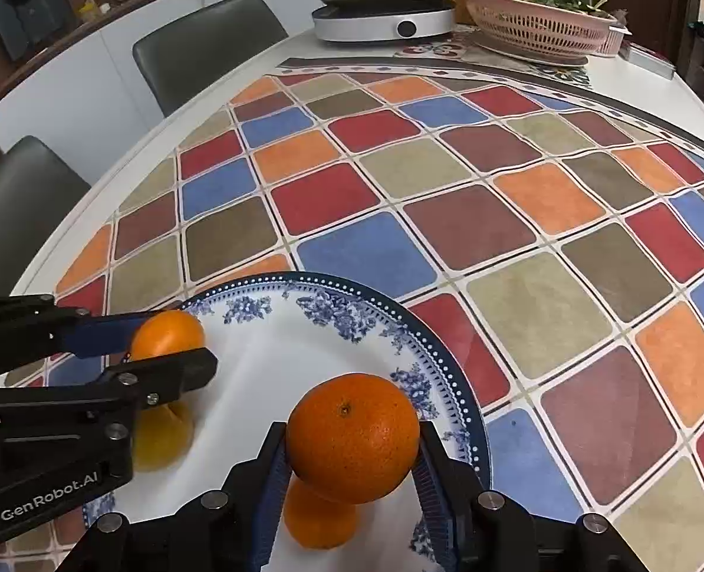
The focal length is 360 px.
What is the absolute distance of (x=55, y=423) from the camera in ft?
0.251

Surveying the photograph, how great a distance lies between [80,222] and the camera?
33.7cm

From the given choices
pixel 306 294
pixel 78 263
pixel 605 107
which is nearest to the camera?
pixel 306 294

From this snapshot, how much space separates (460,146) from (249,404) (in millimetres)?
257

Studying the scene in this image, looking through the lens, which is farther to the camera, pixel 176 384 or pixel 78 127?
pixel 78 127

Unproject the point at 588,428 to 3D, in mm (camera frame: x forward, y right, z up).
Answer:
(141, 117, -65)

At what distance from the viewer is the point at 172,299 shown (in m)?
0.231

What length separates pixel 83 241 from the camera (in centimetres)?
30.8

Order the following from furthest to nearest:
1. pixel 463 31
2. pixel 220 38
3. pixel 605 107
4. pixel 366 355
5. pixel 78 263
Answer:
pixel 220 38
pixel 463 31
pixel 605 107
pixel 78 263
pixel 366 355

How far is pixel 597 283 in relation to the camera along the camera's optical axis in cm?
18.8

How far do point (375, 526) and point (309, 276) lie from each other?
0.133 m

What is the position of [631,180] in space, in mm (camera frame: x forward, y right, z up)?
(244, 246, 104)

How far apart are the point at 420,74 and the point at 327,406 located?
1.449ft

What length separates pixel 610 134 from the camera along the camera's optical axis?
0.291m

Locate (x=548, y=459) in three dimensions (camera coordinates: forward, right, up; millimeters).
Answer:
(136, 92, -77)

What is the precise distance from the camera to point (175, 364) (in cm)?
12.8

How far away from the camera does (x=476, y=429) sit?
13.8 centimetres

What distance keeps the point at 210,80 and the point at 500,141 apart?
651 mm

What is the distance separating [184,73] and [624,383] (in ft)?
2.763

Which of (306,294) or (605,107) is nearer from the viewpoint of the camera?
(306,294)

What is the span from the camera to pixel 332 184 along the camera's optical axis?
275 millimetres

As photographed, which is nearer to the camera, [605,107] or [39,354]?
[39,354]

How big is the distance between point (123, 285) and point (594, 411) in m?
0.330
